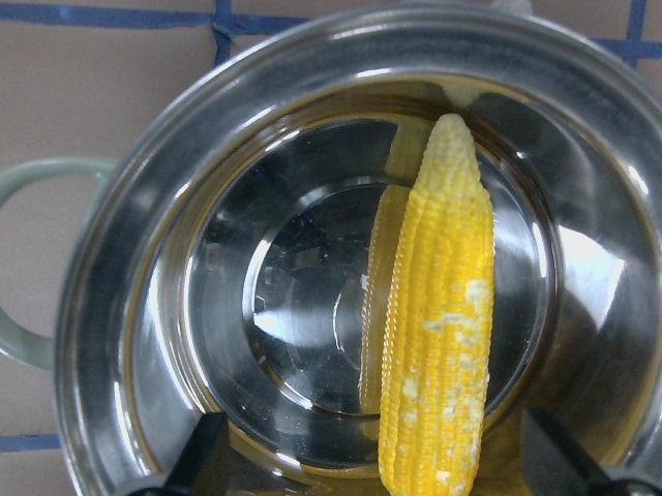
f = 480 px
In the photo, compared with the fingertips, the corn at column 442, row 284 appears higher.
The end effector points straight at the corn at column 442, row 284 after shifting 1.4 inches right and 1.4 inches up.
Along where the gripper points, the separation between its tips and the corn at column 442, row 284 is 2.3 inches.
